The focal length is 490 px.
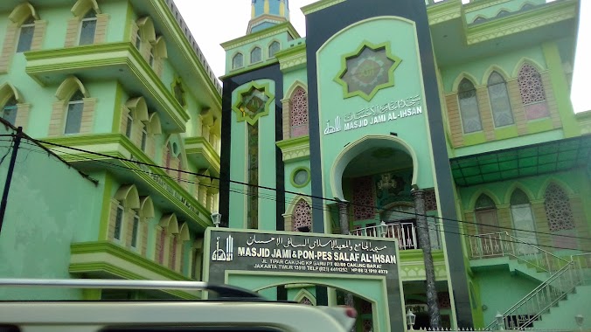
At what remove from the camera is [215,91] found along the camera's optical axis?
2122cm

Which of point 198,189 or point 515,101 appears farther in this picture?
point 198,189

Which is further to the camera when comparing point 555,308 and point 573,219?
point 573,219

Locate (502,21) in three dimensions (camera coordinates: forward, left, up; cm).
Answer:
(1568, -664, 465)

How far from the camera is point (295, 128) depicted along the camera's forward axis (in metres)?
18.0

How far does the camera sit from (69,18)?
15516 mm

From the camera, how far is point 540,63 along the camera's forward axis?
15.7m

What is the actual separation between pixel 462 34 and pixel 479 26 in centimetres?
86

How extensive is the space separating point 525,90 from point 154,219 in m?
12.9

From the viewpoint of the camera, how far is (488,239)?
595 inches

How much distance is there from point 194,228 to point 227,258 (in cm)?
910

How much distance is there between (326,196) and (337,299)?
122 inches

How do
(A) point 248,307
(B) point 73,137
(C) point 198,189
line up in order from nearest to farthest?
1. (A) point 248,307
2. (B) point 73,137
3. (C) point 198,189

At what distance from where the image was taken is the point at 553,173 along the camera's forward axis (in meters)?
15.6

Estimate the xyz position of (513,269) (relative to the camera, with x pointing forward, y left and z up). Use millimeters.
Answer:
(13992, -6251, -2969)

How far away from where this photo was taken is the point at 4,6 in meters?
15.6

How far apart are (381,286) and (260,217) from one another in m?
7.06

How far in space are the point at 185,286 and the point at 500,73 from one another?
53.2ft

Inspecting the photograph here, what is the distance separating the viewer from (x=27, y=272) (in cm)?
1130

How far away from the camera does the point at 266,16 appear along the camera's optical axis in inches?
906

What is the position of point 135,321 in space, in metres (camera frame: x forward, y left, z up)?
(2.01, 0.66, -0.64)

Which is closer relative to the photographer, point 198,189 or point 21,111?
point 21,111

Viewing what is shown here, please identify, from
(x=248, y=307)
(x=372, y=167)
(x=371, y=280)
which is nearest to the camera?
(x=248, y=307)
